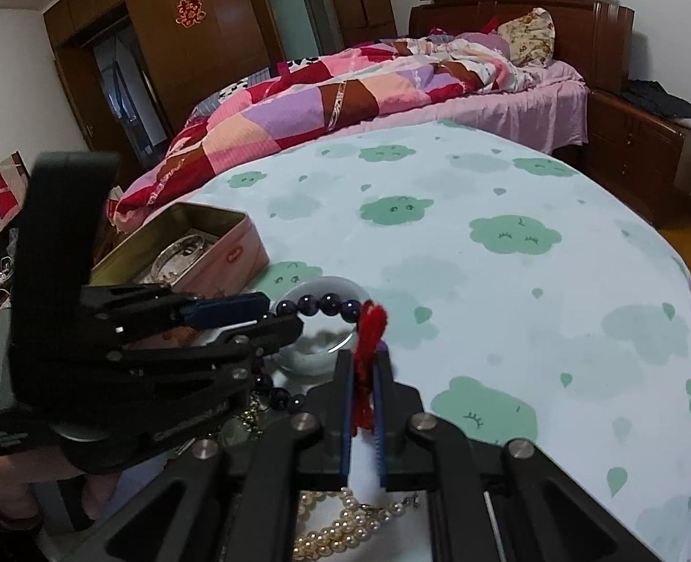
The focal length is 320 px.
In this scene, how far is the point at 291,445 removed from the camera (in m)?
0.068

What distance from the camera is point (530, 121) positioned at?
3.088 ft

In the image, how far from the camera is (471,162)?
29.2 centimetres

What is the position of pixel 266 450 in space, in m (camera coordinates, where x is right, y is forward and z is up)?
(-0.019, 0.066, -0.040)

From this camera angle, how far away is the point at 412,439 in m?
0.073

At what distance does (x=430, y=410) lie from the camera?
144 mm

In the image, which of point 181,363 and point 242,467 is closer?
point 242,467

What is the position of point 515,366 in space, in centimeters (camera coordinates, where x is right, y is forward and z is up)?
(8.8, 14.4, -4.5)

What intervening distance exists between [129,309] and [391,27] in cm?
373.4

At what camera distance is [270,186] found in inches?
14.38

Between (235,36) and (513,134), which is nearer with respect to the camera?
(513,134)

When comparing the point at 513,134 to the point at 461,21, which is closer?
the point at 513,134

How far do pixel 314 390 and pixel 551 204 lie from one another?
23.9cm

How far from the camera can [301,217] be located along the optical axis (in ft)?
0.990

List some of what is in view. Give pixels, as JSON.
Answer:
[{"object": "red cord tassel", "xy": [368, 340]}, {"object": "pearl necklace", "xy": [337, 527]}]

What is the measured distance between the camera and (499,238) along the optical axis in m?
0.212

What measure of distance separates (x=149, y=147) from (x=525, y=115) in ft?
15.377

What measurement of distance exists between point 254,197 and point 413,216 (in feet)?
0.647
